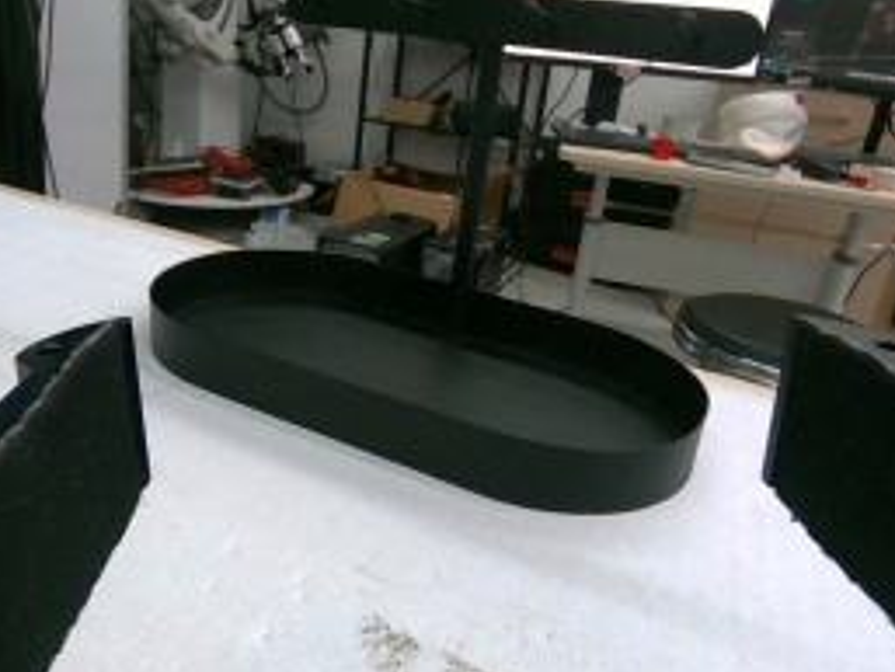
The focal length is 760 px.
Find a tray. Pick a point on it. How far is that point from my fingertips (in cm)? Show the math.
Where the fingertips would meet: at (435, 370), depth ≈ 11.2 cm
Tray: at (513, 398), depth ≈ 39.8 cm
Ahead = object depth - fingertip depth = 39.8 - 11.2 = 28.6 cm
Right of the fingertips ≈ 6.4 cm
Down from the fingertips ≈ 3.2 cm
Straight-line distance = sqrt(ahead^2 + right^2 + down^2) = sqrt(28.6^2 + 6.4^2 + 3.2^2) = 29.5 cm
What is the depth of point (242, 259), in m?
0.475
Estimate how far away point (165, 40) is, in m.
3.020
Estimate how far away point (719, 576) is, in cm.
27.8
